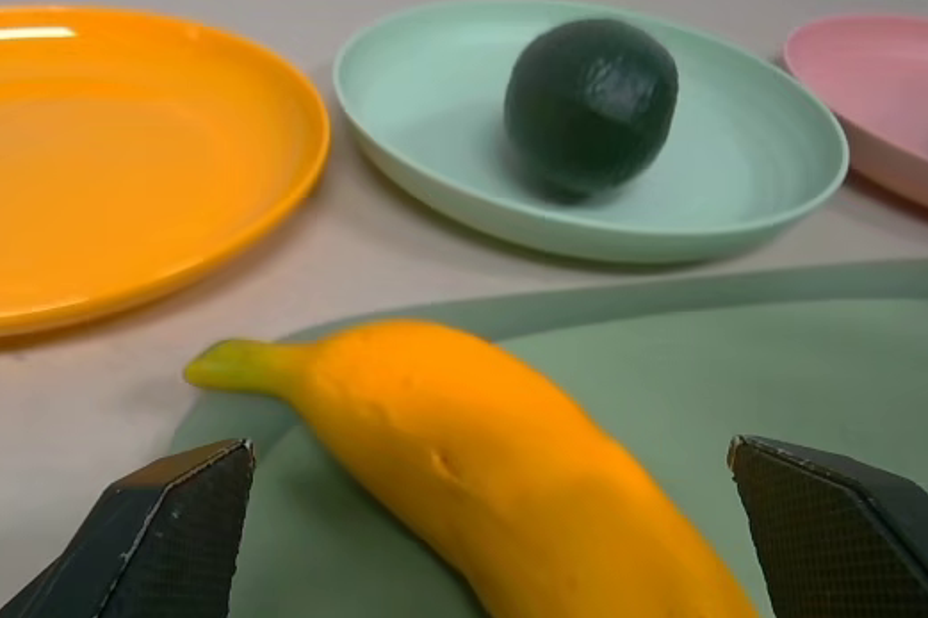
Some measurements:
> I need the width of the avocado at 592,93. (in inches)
roughly 2 in
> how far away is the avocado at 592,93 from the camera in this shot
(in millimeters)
Close to 222 mm.
